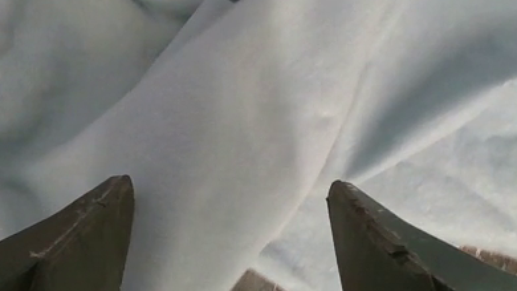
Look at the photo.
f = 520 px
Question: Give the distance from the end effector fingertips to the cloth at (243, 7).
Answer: 8.4 centimeters

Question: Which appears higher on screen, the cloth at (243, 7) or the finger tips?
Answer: the cloth at (243, 7)

